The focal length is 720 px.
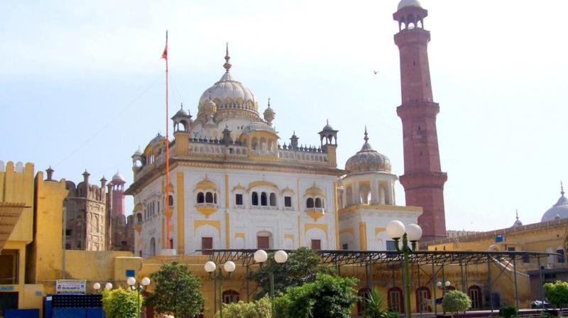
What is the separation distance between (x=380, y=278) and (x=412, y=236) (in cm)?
2434

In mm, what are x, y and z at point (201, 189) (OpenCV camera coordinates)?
(-4494, 1654, 39500)

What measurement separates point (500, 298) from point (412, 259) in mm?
9982

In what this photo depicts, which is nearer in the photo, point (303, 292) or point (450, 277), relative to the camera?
point (303, 292)

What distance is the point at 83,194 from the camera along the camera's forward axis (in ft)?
206

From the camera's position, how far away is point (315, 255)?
104 ft

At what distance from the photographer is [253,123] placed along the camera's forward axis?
41938mm

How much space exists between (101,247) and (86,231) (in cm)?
264

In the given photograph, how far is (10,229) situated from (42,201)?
14523 mm

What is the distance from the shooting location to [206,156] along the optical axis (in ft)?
132

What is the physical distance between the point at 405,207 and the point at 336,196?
537cm

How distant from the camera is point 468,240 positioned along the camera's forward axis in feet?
174

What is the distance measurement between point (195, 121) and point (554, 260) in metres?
24.5

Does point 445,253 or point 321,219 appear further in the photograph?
point 321,219

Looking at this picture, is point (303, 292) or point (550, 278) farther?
point (550, 278)

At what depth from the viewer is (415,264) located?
3959 centimetres

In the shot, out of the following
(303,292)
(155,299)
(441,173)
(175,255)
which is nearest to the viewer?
(303,292)

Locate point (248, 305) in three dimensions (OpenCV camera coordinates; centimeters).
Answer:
(-102, 416, 2045)

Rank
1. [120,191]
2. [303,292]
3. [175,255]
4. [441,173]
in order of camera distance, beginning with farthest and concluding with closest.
[120,191], [441,173], [175,255], [303,292]

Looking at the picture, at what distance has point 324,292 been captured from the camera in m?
17.9

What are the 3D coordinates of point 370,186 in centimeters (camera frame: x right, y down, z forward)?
(561, 178, 4691)

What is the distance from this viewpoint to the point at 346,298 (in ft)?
58.5

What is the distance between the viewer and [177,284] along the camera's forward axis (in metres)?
28.5
